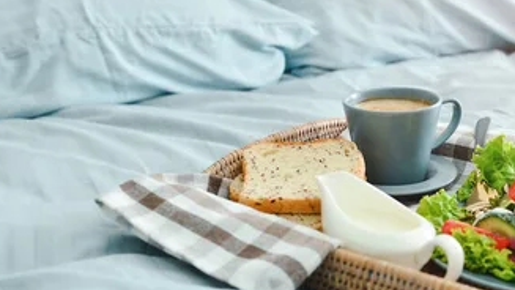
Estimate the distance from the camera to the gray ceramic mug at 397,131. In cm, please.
94.6

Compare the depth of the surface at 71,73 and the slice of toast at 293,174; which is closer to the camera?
slice of toast at 293,174

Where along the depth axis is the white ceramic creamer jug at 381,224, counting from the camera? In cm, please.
82.9

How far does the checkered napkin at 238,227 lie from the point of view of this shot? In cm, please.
83.2

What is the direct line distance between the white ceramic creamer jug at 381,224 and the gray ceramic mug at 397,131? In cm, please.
14.2

